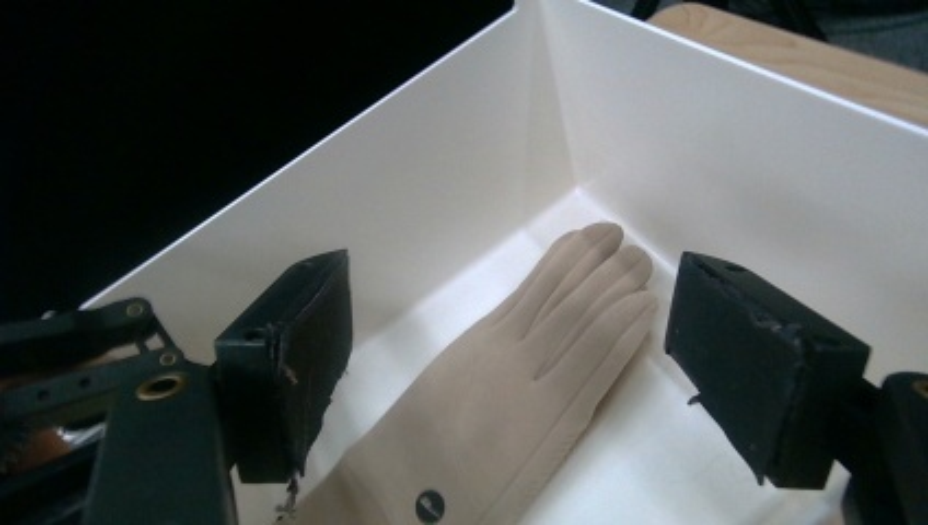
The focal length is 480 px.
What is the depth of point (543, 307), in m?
0.251
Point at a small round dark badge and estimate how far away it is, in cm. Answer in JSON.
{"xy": [430, 502], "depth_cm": 22.7}
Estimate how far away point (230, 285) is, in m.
0.239
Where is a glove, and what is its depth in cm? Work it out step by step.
Location: (456, 460)
Edge pixels: (440, 357), (555, 468)
Span in pixels = √((555 − 440)² + (468 − 357)²) = 160 px
True span ≈ 8.0 cm
Distance from the camera = focal length × true span / span in pixels = 480 × 8.0 / 160 = 24.0 cm
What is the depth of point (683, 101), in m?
0.189
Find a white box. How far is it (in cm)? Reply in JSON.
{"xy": [581, 121], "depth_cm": 27.2}
